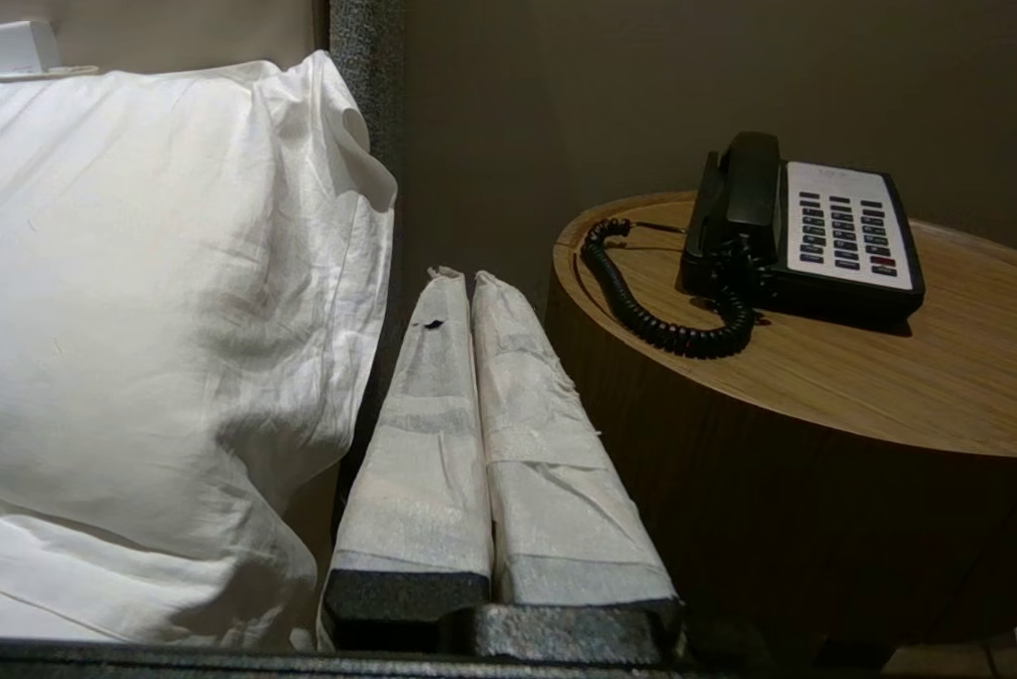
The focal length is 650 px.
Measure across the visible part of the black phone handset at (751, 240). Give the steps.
Physical span ≈ 25.7 cm
Opposite edges: (592, 273), (903, 209)
Span in pixels = √((903 - 592)² + (273 - 209)²) = 318 px
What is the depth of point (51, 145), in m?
0.42
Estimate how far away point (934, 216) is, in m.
0.78
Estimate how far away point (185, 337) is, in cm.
31.9
